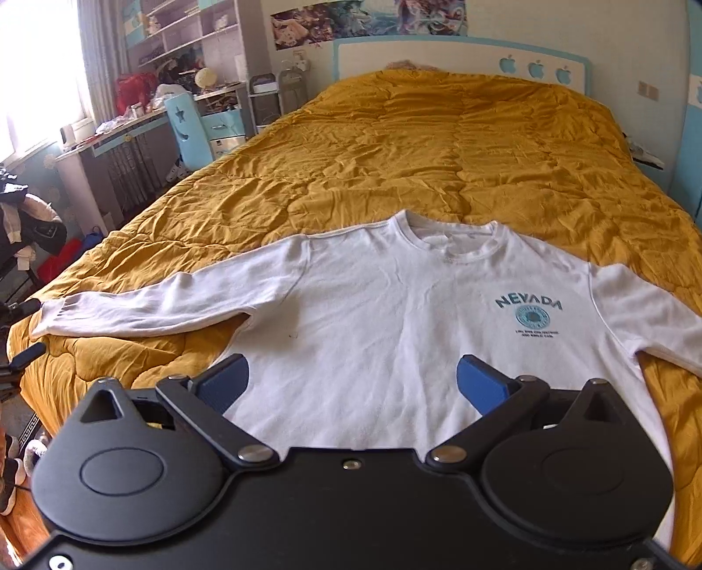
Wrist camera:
What's the extra depth of the surface at (448,29) beyond the surface at (216,237) (centimetres)? Digits only.
79

Compare the depth of the surface at (240,86) and the surface at (124,203); which is closer to the camera?
surface at (240,86)

Of the surface at (539,37) and the surface at (602,354), which has the smaller depth?
surface at (602,354)

Depth of the surface at (270,56) from the viewer (centimetres)? Digits only.
177

The surface at (448,29) and the surface at (539,37): distance (centimetres)? Digits only.
53

